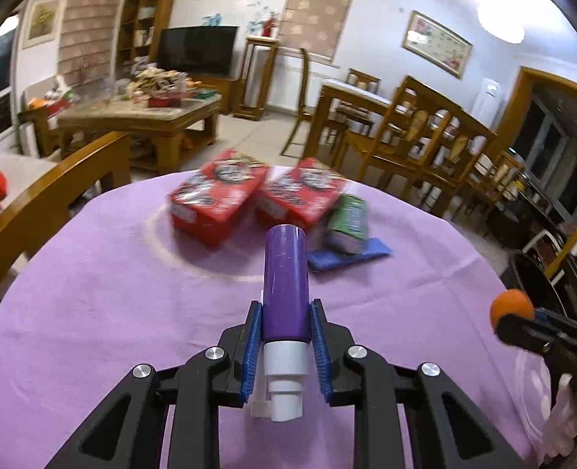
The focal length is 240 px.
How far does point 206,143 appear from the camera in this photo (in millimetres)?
1846

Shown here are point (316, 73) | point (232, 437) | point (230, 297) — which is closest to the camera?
point (232, 437)

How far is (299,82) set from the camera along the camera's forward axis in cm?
284.7

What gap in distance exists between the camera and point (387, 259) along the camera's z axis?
21.7 centimetres

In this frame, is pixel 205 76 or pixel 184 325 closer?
pixel 184 325

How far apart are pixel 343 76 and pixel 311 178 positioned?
3346 mm

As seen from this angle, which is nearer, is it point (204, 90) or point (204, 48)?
point (204, 90)

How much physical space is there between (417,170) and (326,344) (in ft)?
5.356

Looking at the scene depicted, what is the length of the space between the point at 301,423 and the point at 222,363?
6.7cm

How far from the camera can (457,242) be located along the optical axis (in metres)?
0.270

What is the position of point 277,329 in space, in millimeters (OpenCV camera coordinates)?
(-5, 45, 108)

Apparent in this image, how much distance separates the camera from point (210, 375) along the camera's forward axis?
0.232 feet

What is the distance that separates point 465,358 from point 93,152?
91.8 centimetres

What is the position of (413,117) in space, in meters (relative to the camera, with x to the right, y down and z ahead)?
(0.714, -0.680, 1.141)

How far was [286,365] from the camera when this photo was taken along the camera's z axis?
9.3 centimetres

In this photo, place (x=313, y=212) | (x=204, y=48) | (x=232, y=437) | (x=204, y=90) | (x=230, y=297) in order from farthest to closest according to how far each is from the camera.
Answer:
(x=204, y=48) > (x=204, y=90) > (x=313, y=212) > (x=230, y=297) > (x=232, y=437)

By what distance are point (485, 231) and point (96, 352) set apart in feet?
11.043

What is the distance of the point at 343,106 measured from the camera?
2631mm

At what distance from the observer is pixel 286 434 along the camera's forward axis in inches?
3.73

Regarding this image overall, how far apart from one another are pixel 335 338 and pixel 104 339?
127 millimetres

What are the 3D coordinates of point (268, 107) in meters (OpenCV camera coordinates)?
(-0.283, -1.811, 3.106)

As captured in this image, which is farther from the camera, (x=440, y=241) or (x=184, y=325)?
(x=440, y=241)

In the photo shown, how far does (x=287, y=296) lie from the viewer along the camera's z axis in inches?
4.77
